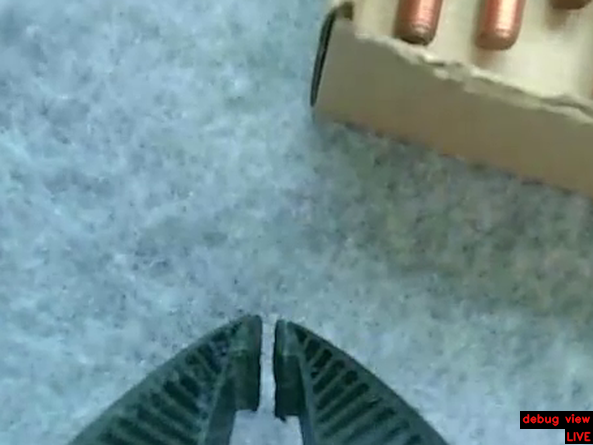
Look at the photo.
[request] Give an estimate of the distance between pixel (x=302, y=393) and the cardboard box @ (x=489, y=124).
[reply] 6.2 cm
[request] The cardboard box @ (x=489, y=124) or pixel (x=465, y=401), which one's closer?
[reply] the cardboard box @ (x=489, y=124)
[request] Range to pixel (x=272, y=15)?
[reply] 14.6 cm
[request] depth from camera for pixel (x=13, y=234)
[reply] 13.6 cm
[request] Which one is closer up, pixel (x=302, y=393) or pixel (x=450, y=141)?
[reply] pixel (x=302, y=393)
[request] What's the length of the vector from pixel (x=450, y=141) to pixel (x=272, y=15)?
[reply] 5.5 cm
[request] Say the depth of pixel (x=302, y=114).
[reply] 14.3 cm
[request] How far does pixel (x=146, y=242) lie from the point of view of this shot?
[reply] 13.7 cm
